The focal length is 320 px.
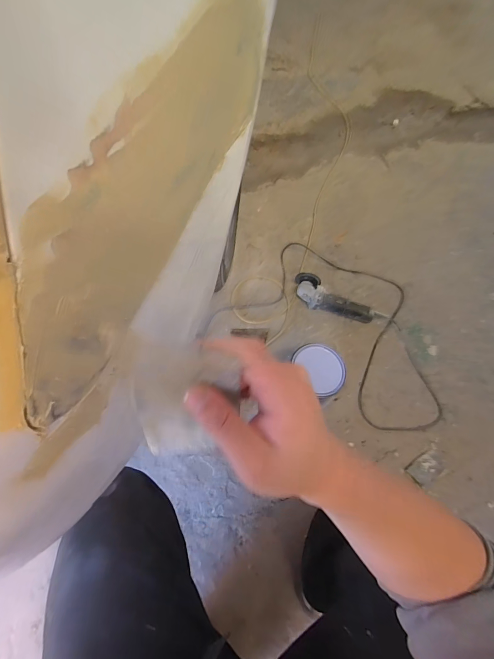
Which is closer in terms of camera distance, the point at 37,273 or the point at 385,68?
the point at 37,273

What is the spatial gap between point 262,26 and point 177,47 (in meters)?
0.342

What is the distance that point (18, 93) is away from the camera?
167 mm

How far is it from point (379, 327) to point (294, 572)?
0.787 meters

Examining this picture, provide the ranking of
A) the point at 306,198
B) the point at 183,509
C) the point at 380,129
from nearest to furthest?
the point at 183,509 < the point at 306,198 < the point at 380,129

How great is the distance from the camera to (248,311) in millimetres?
1133

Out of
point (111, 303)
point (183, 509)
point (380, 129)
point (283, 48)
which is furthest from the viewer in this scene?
point (283, 48)

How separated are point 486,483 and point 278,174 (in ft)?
4.678

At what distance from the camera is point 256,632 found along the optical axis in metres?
0.739

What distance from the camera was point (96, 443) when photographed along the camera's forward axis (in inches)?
13.84

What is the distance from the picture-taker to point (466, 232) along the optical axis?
52.00 inches

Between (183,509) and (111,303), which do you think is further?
(183,509)

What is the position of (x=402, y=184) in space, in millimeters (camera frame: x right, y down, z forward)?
(727, -680, 1489)

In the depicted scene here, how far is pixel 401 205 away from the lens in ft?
4.838

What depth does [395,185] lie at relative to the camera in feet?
4.870

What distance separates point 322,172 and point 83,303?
1538 millimetres

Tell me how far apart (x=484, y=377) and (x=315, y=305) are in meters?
0.633

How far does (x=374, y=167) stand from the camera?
5.143 feet

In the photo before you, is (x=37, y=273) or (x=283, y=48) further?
(x=283, y=48)

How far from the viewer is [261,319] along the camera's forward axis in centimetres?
112.8

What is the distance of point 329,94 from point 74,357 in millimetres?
2105

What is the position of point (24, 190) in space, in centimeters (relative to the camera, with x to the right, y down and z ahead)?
(-12.3, -7.7, 17.7)

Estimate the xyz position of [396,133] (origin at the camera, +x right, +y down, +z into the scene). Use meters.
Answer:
(0.810, -1.064, 1.725)
